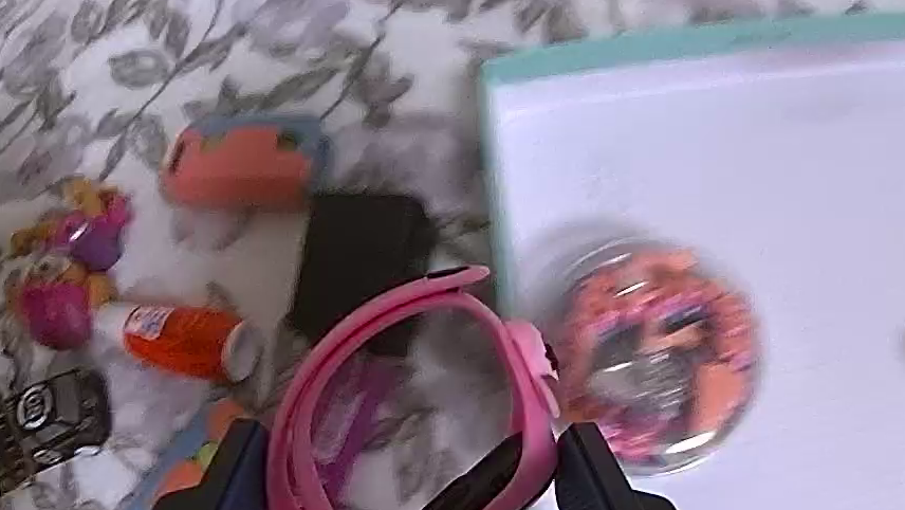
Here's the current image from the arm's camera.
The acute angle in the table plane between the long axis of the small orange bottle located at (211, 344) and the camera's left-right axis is 11 degrees.
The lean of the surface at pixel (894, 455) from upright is 90 degrees.
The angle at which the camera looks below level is 63 degrees.
